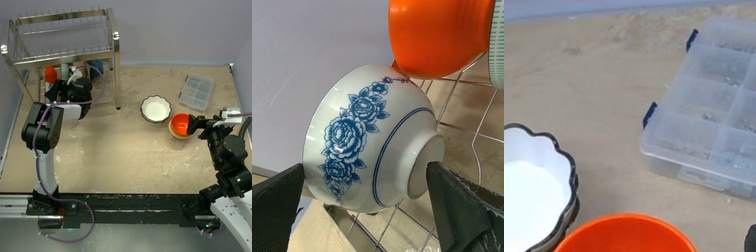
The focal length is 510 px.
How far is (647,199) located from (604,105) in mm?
136

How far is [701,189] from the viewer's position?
18.72 inches

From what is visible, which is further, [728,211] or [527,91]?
[527,91]

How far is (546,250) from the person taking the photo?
389 mm

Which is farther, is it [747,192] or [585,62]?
[585,62]

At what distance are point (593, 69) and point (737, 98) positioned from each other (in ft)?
0.61

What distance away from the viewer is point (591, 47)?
634 millimetres

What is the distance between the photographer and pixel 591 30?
2.151 ft

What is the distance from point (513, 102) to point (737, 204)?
0.28 metres

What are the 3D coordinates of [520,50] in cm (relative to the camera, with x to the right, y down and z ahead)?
(-13.9, -9.4, 64.4)

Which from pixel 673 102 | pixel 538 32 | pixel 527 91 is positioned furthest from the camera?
pixel 538 32

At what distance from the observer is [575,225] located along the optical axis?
0.46 m

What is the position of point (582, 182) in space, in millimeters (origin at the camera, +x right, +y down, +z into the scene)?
(-48, 56, 494)

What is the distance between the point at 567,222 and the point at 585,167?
0.11m

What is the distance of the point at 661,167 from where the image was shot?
482 millimetres

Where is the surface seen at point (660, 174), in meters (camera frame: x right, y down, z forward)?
(0.029, 0.048, 0.491)

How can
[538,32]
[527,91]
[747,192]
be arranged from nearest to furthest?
[747,192], [527,91], [538,32]

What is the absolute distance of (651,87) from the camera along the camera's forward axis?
575 millimetres

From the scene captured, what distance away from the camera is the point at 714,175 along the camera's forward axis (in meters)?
0.45

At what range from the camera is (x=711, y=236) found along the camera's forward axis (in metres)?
0.44

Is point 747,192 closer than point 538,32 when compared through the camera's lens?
Yes

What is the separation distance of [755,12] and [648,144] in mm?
275
